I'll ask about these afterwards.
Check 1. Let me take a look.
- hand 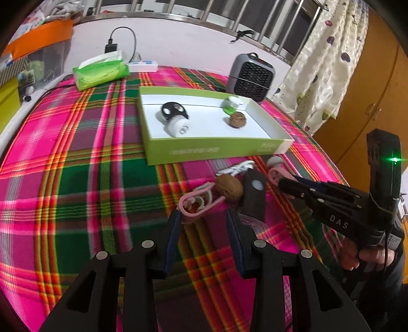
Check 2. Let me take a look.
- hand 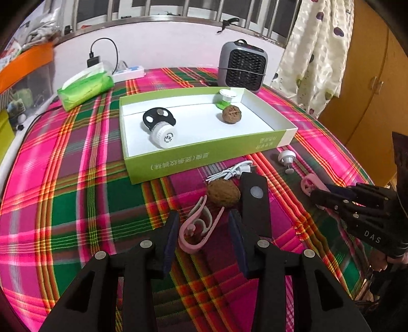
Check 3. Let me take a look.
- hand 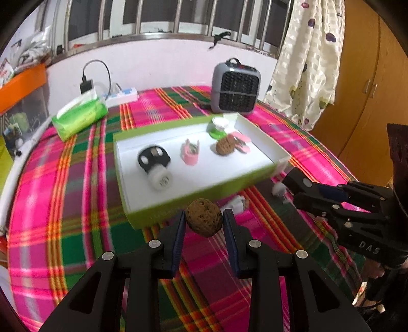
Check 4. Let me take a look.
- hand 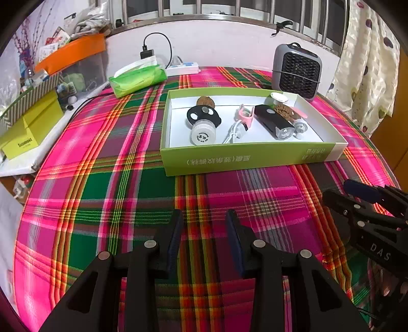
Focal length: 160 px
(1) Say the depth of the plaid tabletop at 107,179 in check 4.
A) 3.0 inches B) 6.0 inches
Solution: B) 6.0 inches
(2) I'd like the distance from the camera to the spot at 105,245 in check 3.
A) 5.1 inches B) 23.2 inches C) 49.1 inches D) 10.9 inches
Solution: A) 5.1 inches
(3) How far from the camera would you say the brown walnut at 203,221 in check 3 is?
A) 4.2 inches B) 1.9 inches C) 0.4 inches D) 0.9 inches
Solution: A) 4.2 inches
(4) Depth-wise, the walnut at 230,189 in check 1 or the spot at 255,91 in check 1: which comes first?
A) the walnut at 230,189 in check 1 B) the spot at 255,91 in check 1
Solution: A) the walnut at 230,189 in check 1
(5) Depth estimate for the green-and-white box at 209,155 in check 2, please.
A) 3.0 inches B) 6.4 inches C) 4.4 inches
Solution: B) 6.4 inches
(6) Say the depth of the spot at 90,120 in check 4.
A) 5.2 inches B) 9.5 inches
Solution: B) 9.5 inches
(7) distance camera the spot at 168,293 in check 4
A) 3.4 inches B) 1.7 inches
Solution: A) 3.4 inches
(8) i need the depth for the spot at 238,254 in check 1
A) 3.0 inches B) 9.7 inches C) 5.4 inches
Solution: A) 3.0 inches
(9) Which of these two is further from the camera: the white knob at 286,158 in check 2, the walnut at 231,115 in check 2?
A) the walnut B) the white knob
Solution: A) the walnut
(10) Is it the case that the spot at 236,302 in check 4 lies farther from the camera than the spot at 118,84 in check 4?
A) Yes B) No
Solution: B) No
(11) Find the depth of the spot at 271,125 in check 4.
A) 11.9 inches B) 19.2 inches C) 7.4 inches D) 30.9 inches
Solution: C) 7.4 inches
